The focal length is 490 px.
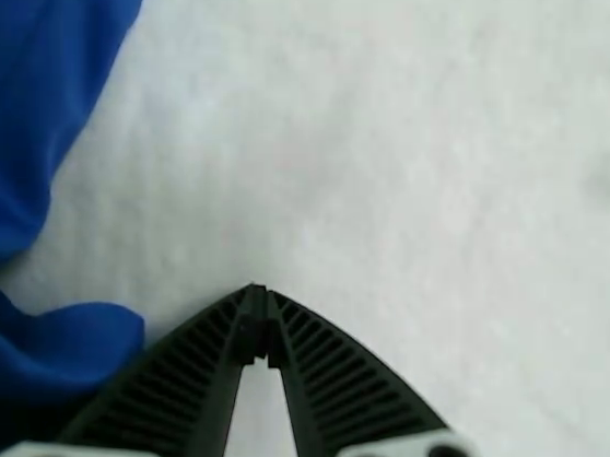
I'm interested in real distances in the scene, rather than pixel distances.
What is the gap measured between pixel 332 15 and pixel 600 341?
10.4cm

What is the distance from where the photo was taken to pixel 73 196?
126 mm

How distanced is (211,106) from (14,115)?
0.04 meters

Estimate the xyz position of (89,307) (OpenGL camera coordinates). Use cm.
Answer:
(-4.8, -1.7, -10.8)

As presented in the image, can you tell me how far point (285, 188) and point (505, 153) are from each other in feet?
0.18

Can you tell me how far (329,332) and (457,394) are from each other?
0.150 feet

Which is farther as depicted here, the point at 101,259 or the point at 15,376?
the point at 101,259

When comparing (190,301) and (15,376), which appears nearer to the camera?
(15,376)

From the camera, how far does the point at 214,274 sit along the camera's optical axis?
5.01 inches

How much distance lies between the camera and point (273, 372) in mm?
130

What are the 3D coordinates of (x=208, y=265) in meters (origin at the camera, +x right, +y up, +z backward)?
(-0.025, -0.009, -0.127)

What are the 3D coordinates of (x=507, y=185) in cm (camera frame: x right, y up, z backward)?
(4.9, 1.0, -12.2)

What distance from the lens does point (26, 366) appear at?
0.08 metres

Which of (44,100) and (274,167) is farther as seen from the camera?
(274,167)

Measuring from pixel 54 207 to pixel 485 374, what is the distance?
11.9 centimetres

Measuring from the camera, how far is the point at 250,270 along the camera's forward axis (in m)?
0.13

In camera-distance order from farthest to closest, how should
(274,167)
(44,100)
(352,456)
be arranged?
(274,167) → (44,100) → (352,456)

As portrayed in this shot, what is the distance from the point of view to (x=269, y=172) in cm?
12.4

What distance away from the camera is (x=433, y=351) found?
128 millimetres

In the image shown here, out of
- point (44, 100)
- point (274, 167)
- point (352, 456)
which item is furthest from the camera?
point (274, 167)

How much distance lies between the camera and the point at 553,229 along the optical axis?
0.404 feet

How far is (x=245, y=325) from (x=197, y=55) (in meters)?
0.07

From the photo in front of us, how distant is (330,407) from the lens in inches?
3.42
